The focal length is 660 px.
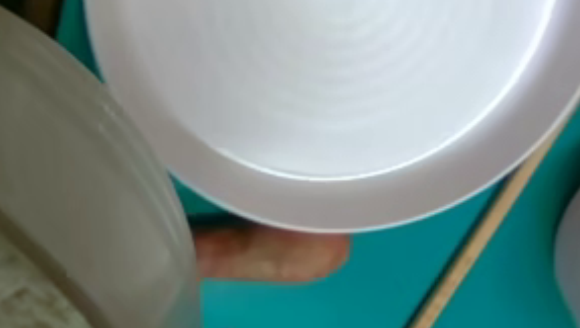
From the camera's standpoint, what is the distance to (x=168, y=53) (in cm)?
23.5

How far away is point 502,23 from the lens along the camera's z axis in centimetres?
25.6

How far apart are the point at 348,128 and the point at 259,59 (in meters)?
0.046

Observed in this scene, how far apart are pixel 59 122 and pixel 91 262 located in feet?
0.079

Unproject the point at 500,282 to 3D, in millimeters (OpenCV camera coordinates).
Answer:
(91, 52, 309)

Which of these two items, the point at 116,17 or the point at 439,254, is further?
the point at 439,254

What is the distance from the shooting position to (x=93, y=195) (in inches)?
3.19

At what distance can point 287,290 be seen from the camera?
297 mm

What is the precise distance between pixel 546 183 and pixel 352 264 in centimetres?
8.8

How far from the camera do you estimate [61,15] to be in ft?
0.742

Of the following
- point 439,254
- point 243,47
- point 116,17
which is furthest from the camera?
point 439,254

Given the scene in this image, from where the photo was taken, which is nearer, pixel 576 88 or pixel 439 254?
pixel 576 88

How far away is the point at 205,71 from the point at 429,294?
0.145m

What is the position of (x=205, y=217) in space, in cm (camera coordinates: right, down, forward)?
(-3.6, 2.2, 27.1)

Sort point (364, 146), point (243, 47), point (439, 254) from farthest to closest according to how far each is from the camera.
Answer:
point (439, 254), point (364, 146), point (243, 47)

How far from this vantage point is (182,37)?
236mm

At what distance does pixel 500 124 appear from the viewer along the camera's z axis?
26.6 cm

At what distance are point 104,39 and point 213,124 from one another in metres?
0.052

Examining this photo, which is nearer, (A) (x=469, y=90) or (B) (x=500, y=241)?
(A) (x=469, y=90)

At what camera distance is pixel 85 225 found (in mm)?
75

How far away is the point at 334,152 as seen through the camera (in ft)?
0.886

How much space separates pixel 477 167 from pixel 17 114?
0.214 m

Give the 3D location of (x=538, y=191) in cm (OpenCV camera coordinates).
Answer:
(10.3, 1.1, 29.4)
